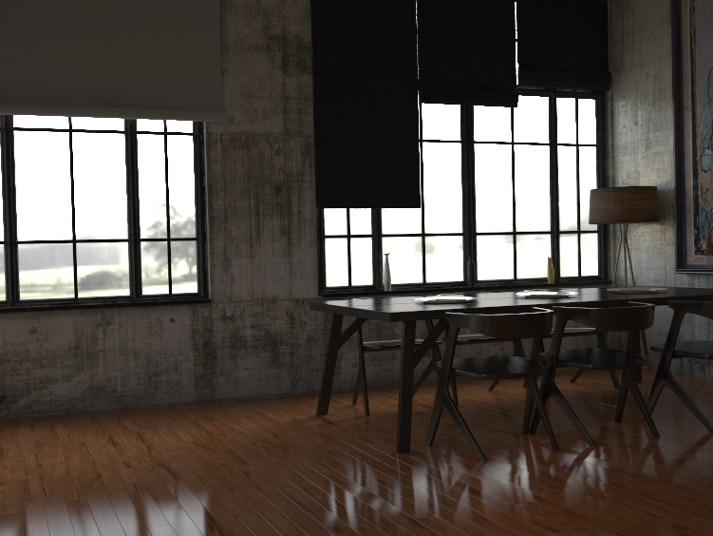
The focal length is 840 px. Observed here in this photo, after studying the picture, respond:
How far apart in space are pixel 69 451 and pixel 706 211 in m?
6.66

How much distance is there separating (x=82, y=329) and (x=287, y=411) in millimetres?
2071

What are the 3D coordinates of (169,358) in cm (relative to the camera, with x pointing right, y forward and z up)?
(-182, 811, -88)

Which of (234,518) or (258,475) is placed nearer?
(234,518)

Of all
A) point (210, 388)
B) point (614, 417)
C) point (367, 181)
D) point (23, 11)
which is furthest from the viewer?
point (367, 181)

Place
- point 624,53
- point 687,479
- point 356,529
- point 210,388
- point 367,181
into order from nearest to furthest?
point 356,529 < point 687,479 < point 210,388 < point 367,181 < point 624,53

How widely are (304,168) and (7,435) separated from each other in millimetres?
3812

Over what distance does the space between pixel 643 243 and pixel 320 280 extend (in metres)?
3.85

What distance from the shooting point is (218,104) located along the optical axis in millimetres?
8237

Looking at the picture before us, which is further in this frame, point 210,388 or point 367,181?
point 367,181

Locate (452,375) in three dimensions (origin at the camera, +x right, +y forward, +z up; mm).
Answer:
(679, 5983, -765)

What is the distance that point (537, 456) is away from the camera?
5.78 meters

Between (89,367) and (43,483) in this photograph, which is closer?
(43,483)

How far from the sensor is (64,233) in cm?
781

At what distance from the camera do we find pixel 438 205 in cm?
940

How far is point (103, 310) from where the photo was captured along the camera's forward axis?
786cm

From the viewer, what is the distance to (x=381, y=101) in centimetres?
902

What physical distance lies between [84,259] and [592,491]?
5.12m

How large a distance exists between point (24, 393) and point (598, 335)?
5.61 meters

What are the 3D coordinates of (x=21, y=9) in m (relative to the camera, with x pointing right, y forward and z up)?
(-3.02, 7.53, 2.33)

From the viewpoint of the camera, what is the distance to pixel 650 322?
6193 millimetres

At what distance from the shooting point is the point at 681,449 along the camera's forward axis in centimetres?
590

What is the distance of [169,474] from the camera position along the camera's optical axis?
18.0 feet
